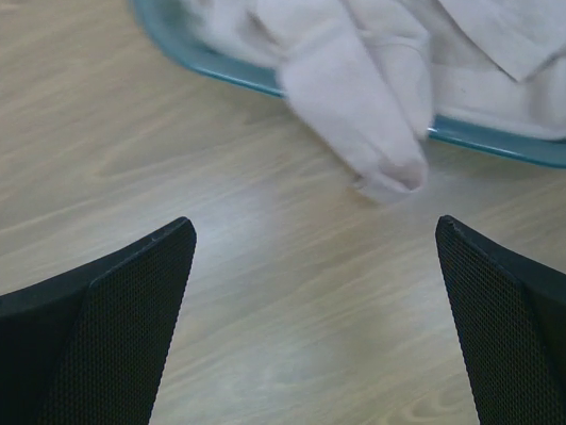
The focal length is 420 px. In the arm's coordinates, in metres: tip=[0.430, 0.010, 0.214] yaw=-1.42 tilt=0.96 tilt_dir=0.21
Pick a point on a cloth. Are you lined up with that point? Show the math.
Cloth: at (392, 20)
Spot straight below the gripper: (340, 216)
Gap right in the picture ≈ 0.040 m
Gap up in the picture ≈ 0.131 m
Picture right, in the arm's axes = (cos(yaw), sin(yaw)) = (cos(-1.42), sin(-1.42)) = (0.150, -0.989)
Picture up, in the arm's axes = (-sin(yaw), cos(yaw)) = (0.989, 0.150)
Move = gap right × picture right + gap up × picture up = 0.040 × (0.150, -0.989) + 0.131 × (0.989, 0.150) = (0.136, -0.020) m
Goal = tip + move = (0.430, 0.010) + (0.136, -0.020) = (0.566, -0.010) m
Distance to move = √(0.136² + (-0.020)²) = 0.137 m
Lined up (within 0.02 m)? 0.137 ≥ 0.02, so no
